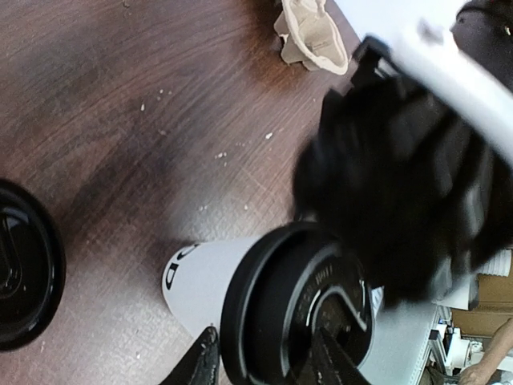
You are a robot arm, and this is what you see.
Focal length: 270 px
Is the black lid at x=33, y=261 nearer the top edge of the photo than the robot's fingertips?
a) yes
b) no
a
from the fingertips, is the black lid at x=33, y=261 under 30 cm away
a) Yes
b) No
a
